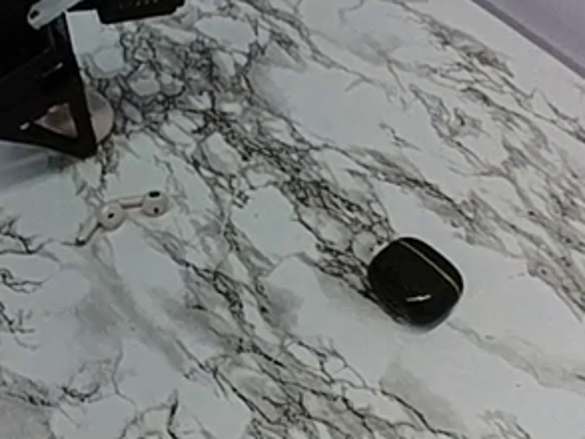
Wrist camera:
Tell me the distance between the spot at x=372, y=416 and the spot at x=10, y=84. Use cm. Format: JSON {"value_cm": 26.6}
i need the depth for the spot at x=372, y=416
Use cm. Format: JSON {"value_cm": 35.0}
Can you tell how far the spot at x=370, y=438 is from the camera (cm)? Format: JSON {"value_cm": 34.2}
